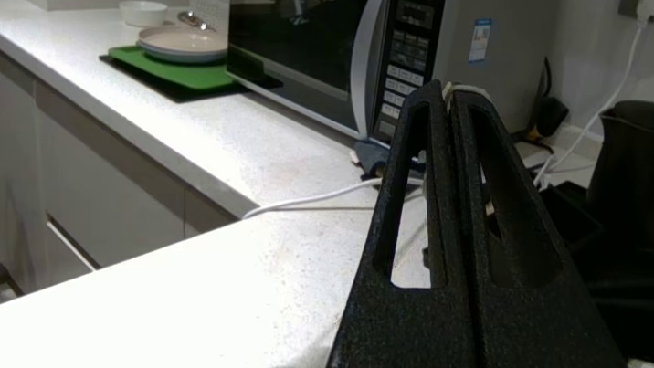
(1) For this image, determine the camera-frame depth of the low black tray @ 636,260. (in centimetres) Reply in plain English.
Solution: The camera is separated from the low black tray @ 636,260 by 70.0 centimetres.
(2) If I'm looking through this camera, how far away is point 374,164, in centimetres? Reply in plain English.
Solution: Point 374,164 is at a depth of 84.8 centimetres.
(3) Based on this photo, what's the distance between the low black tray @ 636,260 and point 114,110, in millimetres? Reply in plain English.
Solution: The estimated distance from point 114,110 to the low black tray @ 636,260 is 827 millimetres.
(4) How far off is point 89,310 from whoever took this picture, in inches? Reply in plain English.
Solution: Relative to the camera, point 89,310 sits at a depth of 22.7 inches.
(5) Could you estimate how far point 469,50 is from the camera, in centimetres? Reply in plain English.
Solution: The z-distance from the camera to point 469,50 is 83.4 centimetres.
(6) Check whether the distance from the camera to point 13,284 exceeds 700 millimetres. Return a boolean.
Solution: true
